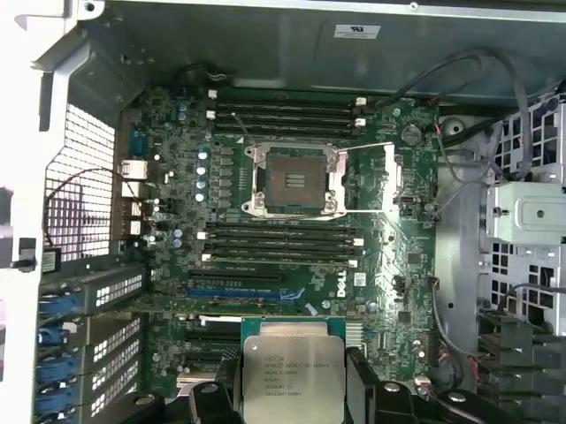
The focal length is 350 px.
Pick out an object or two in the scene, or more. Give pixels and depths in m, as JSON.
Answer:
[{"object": "cpu", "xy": [285, 372], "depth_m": 0.142}]

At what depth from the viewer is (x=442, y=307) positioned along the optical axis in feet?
1.19

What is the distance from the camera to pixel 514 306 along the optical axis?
32.0cm

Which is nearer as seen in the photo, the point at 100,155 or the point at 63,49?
the point at 63,49

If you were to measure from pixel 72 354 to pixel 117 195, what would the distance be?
14.0 cm

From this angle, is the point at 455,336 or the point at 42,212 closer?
the point at 42,212

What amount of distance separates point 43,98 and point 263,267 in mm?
221

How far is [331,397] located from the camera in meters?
0.14

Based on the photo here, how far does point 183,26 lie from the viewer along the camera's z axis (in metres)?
0.23

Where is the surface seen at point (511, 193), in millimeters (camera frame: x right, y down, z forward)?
(176, -17, 268)

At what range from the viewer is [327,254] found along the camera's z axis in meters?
0.34

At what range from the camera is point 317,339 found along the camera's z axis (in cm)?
14.3

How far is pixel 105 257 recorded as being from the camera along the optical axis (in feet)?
0.99

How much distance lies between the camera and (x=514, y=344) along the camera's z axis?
0.896 ft

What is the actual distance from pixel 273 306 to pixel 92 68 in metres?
0.23

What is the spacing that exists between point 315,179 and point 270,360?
0.23 m

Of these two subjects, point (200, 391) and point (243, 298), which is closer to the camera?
point (200, 391)

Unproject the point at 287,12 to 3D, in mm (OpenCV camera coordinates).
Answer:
(3, -123, 210)
